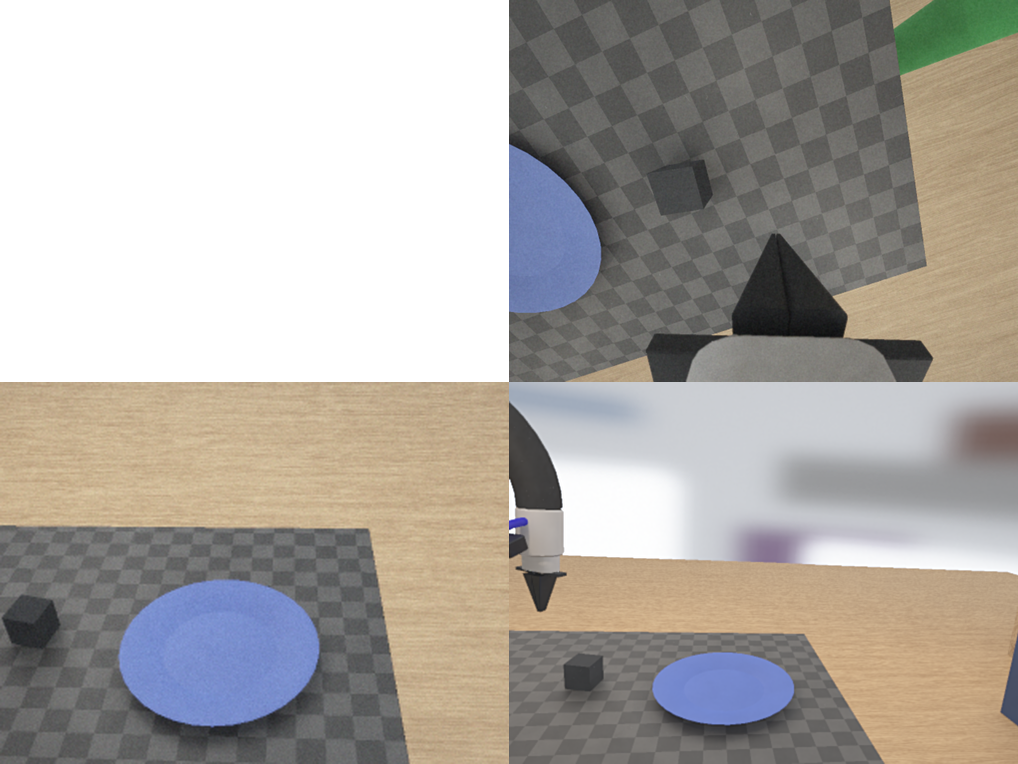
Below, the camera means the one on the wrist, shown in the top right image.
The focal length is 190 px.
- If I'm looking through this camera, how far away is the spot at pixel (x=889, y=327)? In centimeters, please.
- 121.7cm.
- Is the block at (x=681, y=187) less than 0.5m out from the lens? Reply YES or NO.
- YES.
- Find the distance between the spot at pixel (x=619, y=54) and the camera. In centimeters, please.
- 19.4cm.
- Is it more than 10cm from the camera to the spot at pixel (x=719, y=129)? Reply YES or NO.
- YES.
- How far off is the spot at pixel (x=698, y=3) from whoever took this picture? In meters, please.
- 0.183m.
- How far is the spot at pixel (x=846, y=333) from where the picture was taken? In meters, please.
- 1.221m.
